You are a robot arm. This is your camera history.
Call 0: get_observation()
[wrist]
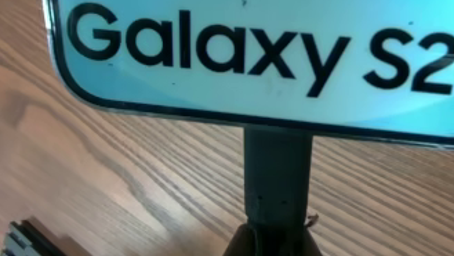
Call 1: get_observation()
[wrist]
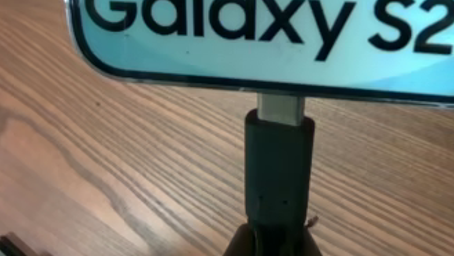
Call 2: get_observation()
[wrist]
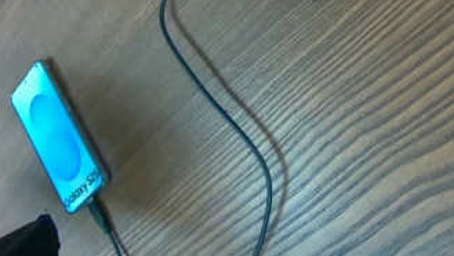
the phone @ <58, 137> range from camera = 459 mm
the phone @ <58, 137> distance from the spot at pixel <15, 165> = 93 mm
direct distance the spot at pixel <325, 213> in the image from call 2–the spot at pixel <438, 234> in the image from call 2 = 77 mm
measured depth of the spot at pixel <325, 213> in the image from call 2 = 322 mm
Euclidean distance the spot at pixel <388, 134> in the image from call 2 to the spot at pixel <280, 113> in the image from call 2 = 80 mm
